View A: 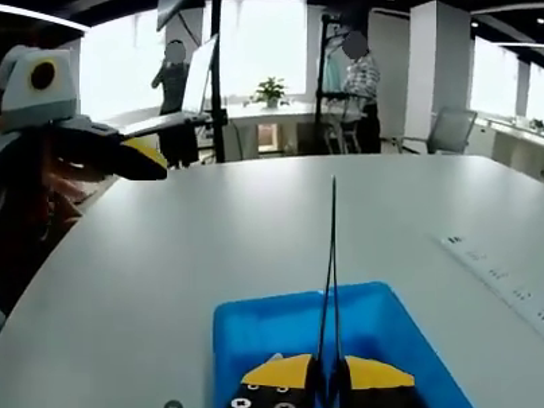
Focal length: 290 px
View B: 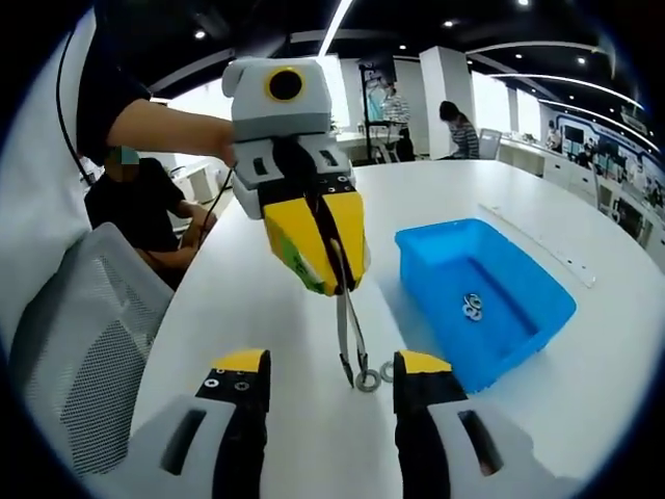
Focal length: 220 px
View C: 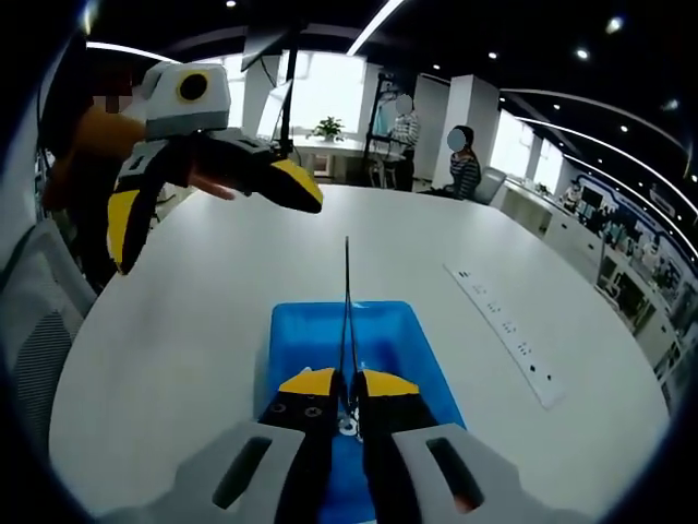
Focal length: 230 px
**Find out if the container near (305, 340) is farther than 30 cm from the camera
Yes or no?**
No.

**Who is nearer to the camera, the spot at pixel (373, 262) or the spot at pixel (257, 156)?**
spot at pixel (257, 156)

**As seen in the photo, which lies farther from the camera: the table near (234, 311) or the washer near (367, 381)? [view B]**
table

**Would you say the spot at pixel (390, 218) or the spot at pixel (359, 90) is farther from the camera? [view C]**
spot at pixel (359, 90)

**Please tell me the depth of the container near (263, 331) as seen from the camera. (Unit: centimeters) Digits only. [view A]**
18.2

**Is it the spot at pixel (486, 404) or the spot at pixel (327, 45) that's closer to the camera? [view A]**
spot at pixel (486, 404)

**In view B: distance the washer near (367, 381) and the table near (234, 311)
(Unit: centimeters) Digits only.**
16.2

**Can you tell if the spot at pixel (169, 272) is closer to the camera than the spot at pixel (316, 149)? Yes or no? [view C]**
Yes.

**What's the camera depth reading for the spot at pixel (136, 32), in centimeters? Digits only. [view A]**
356.1

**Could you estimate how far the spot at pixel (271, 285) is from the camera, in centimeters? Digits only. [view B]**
25.7

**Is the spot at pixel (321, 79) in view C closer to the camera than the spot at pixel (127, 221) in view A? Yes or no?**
No.

